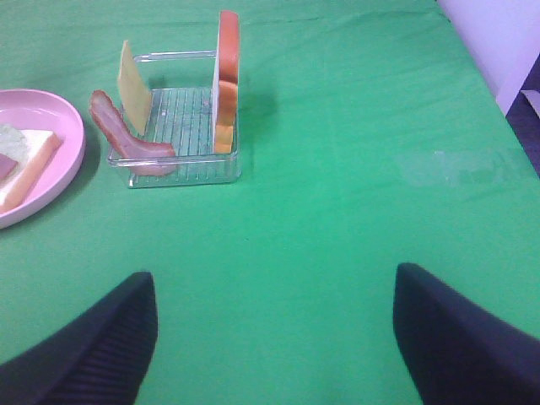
Q: Sweeping a vertical line from the image's left edge toward its right, would it reach the cheese slice at (x=42, y=143) before the bacon strip at (x=130, y=147)?
A: yes
Q: If the image were mirrored left-to-right, which side would the bacon strip at (x=130, y=147) be on relative to the cheese slice at (x=42, y=143), right or left?
A: left
